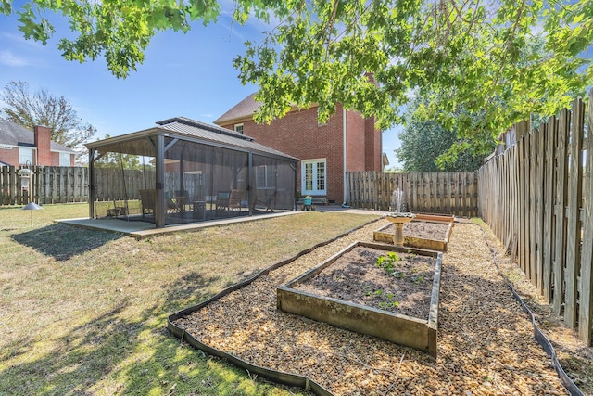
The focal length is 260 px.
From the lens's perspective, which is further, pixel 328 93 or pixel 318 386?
pixel 328 93

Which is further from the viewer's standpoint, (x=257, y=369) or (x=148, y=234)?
(x=148, y=234)

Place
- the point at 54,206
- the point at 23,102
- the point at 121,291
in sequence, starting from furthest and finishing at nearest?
1. the point at 23,102
2. the point at 54,206
3. the point at 121,291

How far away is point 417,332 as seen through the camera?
2.07 m

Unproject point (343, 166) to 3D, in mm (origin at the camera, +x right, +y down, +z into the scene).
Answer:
(2648, -1783, 14633)

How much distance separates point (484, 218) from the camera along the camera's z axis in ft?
30.0

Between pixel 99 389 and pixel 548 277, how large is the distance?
4215mm

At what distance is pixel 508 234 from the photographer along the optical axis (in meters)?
4.93

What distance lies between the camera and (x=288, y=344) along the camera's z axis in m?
2.19

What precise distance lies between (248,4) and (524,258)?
4.99 metres

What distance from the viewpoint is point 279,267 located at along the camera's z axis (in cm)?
428

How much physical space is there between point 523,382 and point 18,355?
3.75 meters

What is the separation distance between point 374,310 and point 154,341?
1946 millimetres

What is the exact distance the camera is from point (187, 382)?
1759 mm

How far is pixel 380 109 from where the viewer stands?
6.09 meters

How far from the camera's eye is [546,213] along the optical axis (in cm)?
289

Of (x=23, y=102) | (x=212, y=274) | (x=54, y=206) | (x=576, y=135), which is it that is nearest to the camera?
(x=576, y=135)

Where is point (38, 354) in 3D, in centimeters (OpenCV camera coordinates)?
(-210, 127, 210)

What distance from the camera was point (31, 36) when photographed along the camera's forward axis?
326 cm

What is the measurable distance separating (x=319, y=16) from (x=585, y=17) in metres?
4.08

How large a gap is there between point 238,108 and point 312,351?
20615mm

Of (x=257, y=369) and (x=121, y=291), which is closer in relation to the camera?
(x=257, y=369)

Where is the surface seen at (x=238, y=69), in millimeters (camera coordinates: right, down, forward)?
(-1127, -2506, 5031)
